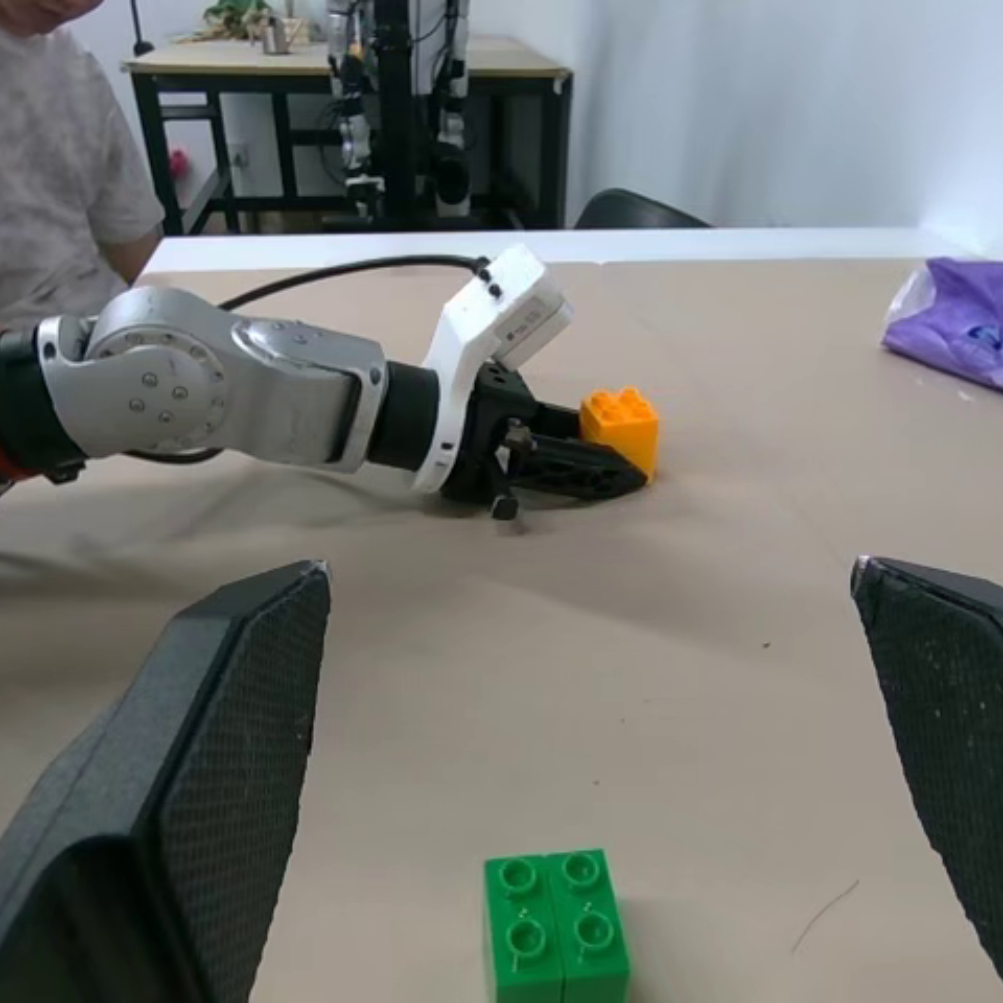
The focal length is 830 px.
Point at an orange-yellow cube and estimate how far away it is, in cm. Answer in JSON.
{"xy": [615, 418], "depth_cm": 40.4}
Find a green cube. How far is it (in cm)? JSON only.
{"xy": [517, 910], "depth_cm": 18.5}
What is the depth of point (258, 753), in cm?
7.6
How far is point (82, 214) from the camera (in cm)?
102.4
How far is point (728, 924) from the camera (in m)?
0.224
